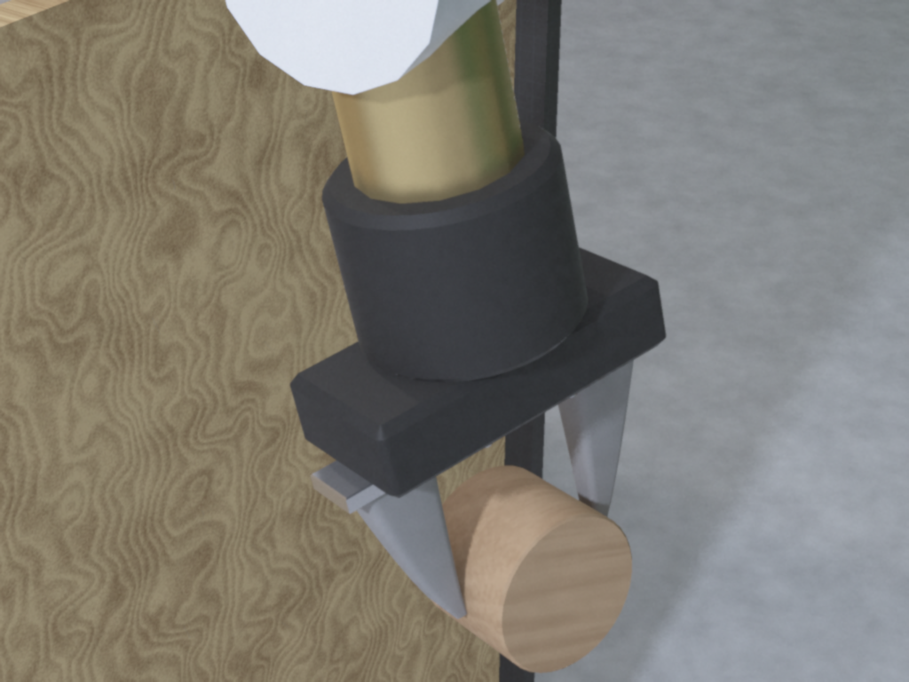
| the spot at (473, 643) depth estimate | 1.252 m. |
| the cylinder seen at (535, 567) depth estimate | 0.542 m. |
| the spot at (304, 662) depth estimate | 1.055 m. |
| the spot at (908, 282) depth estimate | 2.441 m. |
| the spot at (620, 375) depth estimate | 0.558 m. |
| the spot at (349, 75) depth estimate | 0.446 m. |
